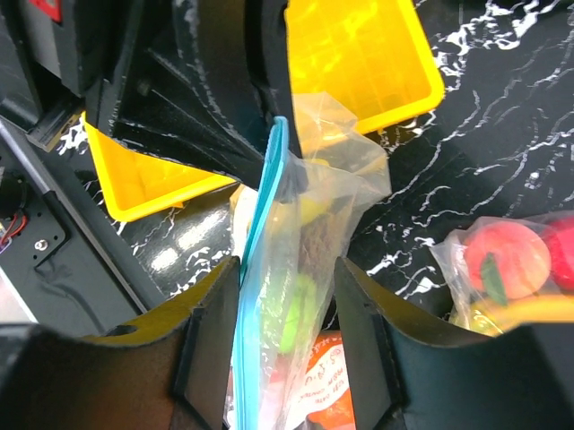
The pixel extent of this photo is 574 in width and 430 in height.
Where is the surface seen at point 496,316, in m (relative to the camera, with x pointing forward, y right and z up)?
(0.309, 0.183, -0.087)

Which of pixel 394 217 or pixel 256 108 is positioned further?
pixel 394 217

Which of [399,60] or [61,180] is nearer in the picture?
[399,60]

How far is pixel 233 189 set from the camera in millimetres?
429

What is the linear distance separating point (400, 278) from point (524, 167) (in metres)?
0.18

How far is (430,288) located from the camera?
389 millimetres

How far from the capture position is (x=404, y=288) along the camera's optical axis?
39.3 cm

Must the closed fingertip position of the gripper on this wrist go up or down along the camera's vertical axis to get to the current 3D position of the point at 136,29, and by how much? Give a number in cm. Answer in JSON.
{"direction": "up", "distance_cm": 6.4}

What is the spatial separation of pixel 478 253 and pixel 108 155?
40.5 centimetres

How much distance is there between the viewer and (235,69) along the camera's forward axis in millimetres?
94

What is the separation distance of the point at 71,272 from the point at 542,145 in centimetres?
58.6

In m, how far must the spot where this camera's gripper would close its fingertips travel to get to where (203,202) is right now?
0.31

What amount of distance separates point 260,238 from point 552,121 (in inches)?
15.37

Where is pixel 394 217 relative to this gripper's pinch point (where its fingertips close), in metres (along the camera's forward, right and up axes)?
(0.249, 0.119, 0.021)

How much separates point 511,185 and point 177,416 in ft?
1.35

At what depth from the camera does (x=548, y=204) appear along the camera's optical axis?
373 millimetres

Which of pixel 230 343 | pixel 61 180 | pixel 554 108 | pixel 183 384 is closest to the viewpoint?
pixel 183 384

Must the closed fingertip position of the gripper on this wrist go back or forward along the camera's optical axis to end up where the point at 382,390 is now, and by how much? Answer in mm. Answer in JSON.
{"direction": "back", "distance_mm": 74}

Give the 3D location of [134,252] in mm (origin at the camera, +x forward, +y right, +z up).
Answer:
(448, -199, -43)

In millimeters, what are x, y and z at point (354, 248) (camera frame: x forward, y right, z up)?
(403, 73, -34)

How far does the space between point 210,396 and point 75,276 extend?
17.58 inches

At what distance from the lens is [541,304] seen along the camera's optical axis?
0.31 meters

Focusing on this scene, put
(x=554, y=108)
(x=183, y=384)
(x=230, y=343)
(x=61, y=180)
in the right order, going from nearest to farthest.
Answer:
1. (x=183, y=384)
2. (x=230, y=343)
3. (x=554, y=108)
4. (x=61, y=180)

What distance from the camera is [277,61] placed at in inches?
4.12

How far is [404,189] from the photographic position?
0.40 m

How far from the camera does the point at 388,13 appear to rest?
379 millimetres
